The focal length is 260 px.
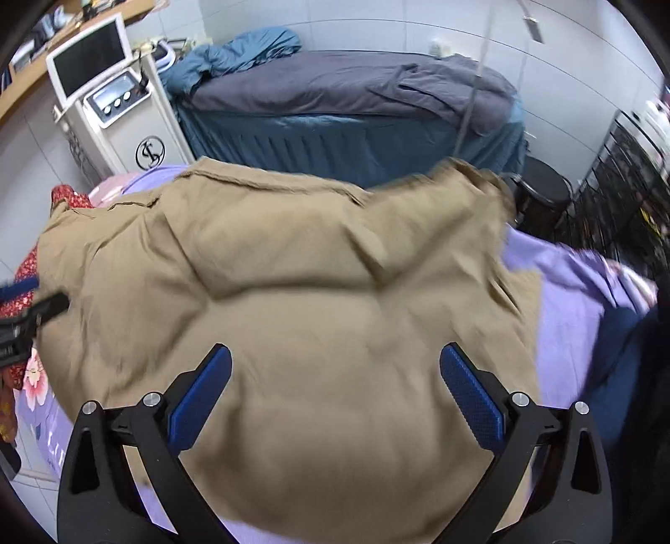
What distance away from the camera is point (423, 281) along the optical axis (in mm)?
137

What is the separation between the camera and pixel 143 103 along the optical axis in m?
0.587

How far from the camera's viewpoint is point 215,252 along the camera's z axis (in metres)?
0.129

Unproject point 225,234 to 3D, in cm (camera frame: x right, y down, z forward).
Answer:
(-5.9, -2.0, 12.9)

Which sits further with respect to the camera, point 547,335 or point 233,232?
point 547,335

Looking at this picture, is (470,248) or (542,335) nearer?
(470,248)

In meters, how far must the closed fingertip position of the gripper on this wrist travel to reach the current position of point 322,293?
0.028

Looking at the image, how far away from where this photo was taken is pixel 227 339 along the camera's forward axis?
0.412ft

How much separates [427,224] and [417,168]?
25.50 inches

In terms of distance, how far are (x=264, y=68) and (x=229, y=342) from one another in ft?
4.289

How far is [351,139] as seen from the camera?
0.722m

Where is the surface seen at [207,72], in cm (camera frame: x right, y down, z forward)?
(-64.7, -101.3, 89.3)

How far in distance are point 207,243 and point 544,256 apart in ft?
1.159

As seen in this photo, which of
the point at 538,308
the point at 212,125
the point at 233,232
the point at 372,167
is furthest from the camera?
the point at 212,125

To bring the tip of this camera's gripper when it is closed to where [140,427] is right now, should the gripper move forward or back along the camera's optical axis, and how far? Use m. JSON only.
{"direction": "back", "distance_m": 0.084}

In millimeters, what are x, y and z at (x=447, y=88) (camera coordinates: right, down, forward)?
(284, -456, 477)

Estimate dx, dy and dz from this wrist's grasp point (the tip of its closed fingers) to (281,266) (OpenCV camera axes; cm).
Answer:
(-2.9, -3.9, 0.6)

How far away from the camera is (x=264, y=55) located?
968 mm

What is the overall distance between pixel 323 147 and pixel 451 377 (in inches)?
34.21

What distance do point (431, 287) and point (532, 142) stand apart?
4.325 ft

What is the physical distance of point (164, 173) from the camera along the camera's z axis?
0.458m

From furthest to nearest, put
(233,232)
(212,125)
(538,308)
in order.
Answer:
1. (212,125)
2. (538,308)
3. (233,232)

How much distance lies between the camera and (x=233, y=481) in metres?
0.081

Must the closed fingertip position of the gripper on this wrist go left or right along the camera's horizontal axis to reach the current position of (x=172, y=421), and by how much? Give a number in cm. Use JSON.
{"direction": "left", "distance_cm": 4.8}

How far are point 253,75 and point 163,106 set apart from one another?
1.389 ft

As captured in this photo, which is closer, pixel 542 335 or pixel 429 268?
pixel 429 268

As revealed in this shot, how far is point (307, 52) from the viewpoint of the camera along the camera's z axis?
1025 millimetres
